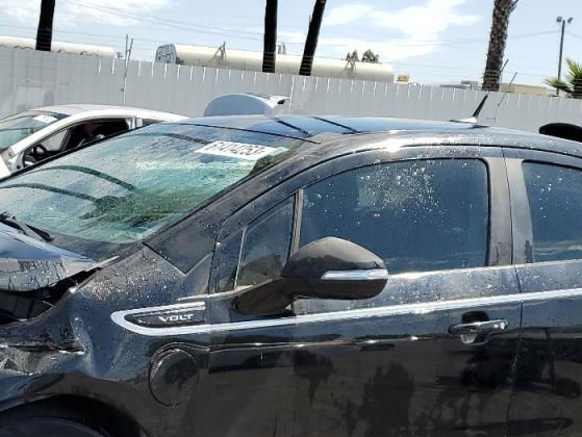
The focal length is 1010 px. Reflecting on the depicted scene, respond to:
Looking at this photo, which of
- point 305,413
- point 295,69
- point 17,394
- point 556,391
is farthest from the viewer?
point 295,69

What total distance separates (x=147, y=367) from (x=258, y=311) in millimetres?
410

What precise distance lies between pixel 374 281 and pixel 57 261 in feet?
3.14

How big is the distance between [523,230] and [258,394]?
1.31 metres

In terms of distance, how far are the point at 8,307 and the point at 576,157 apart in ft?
7.89

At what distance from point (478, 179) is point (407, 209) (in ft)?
1.18

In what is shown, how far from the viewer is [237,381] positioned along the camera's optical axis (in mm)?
3074

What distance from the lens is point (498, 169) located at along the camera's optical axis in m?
3.90

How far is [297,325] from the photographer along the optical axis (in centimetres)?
320

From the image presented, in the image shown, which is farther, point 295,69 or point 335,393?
point 295,69

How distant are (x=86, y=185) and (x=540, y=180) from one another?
5.74 ft

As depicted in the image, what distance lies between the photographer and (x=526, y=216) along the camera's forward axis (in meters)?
3.88

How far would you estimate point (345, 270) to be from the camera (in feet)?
9.97

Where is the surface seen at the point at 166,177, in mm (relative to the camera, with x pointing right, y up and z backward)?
(-460, 151, -3708)

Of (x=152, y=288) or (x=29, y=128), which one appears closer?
(x=152, y=288)

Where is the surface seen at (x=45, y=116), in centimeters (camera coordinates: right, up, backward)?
(-231, 97, -945)

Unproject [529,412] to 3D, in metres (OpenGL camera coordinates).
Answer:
(0.86, -0.71, -3.71)

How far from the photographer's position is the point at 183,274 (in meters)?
3.09

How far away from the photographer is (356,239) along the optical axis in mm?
3483

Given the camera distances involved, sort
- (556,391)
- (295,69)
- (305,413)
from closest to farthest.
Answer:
1. (305,413)
2. (556,391)
3. (295,69)

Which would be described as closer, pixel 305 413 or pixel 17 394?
pixel 17 394

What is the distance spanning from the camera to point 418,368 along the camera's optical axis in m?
3.43

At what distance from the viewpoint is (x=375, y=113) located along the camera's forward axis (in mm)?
25602
